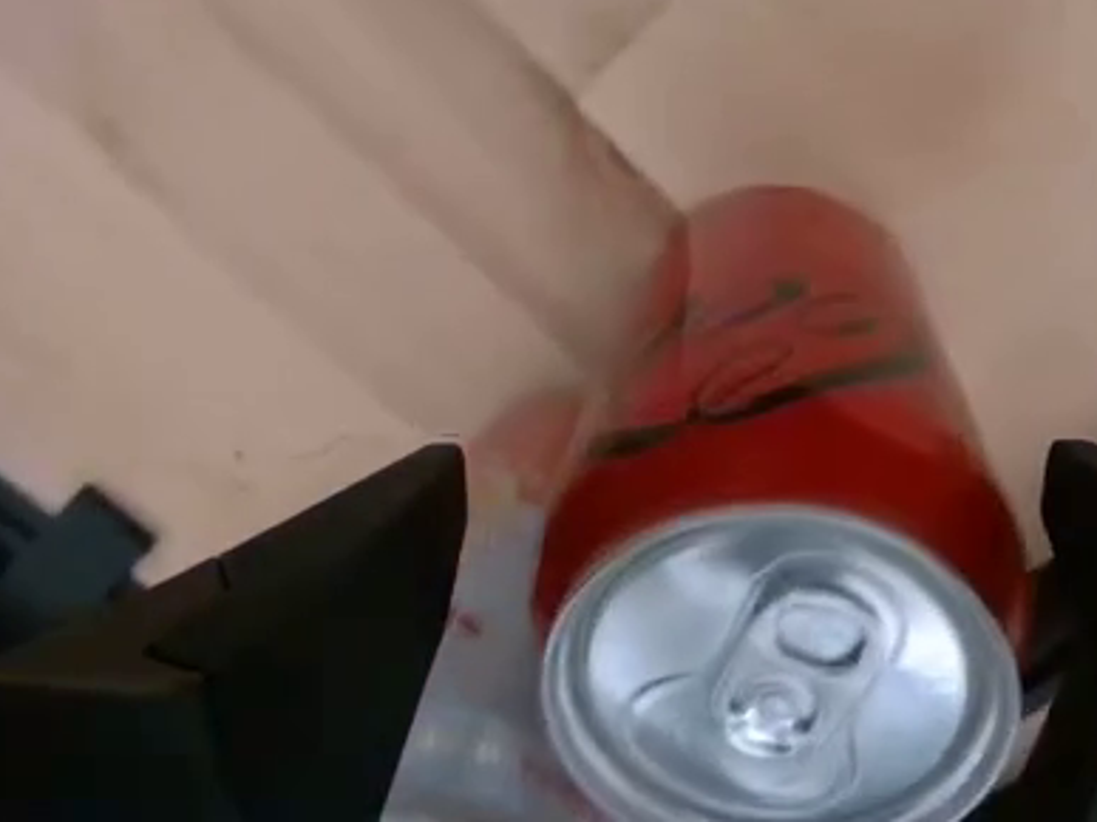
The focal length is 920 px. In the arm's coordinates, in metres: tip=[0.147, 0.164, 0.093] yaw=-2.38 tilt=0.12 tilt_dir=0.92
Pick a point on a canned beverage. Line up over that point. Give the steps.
Canned beverage: at (783, 571)
Where the gripper would land: (769, 474)
Gap right in the picture ~ 0.003 m
Gap up in the picture ~ 0.001 m
Picture right, in the arm's axes = (cos(yaw), sin(yaw)) = (cos(-2.38), sin(-2.38)) = (-0.724, -0.690)
Picture up, in the arm's axes = (-sin(yaw), cos(yaw)) = (0.690, -0.724)
Move = gap right * picture right + gap up * picture up = 0.003 * (-0.724, -0.690) + 0.001 * (0.690, -0.724) = (-0.001, -0.003) m
Goal = tip + move = (0.147, 0.164) + (-0.001, -0.003) = (0.146, 0.161) m
Length of the move = sqrt((-0.001)**2 + (-0.003)**2) = 0.003 m
Lined up before moving (within 0.02 m)? 0.003 < 0.02, so yes
